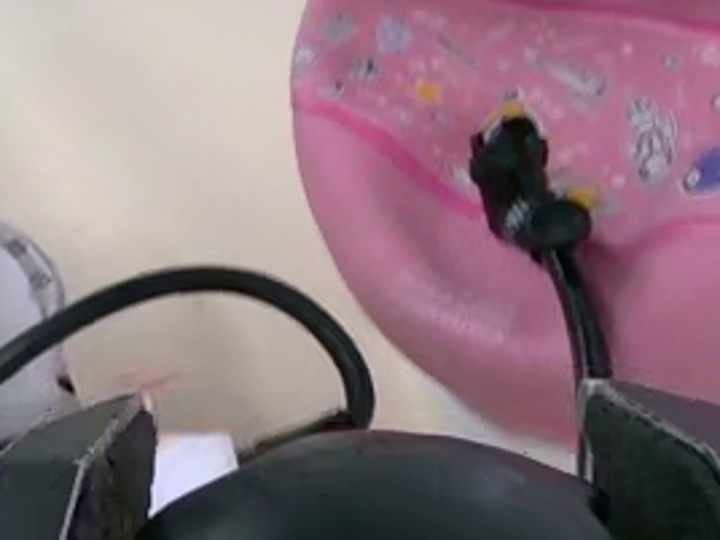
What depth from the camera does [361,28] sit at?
30.9cm

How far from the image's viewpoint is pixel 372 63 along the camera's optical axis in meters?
0.308

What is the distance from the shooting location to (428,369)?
11.04 inches

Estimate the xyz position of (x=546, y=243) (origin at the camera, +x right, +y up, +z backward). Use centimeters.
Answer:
(4.3, 0.6, -25.2)

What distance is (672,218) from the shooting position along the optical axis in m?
0.244

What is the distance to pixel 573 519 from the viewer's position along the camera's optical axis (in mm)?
78

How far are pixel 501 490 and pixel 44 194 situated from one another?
383 mm

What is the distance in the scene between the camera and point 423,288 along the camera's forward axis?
27.0 cm

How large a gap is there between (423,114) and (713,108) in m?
0.078

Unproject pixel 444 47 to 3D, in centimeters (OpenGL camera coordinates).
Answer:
(2.3, 6.2, -30.1)

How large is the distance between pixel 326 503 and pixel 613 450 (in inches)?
1.08

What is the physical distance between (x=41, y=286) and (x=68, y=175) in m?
0.197

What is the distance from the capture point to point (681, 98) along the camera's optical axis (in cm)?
26.2

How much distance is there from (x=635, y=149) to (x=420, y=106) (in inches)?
2.51

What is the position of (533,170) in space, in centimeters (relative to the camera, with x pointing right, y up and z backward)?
(4.1, 2.3, -25.8)

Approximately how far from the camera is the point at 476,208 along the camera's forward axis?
11.00 inches

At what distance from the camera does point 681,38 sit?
0.863ft

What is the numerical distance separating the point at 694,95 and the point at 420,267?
0.251 ft
